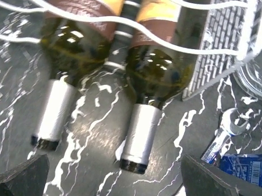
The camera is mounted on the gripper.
The wine bottle at (149, 75) closer than 71 mm to the fingertips? no
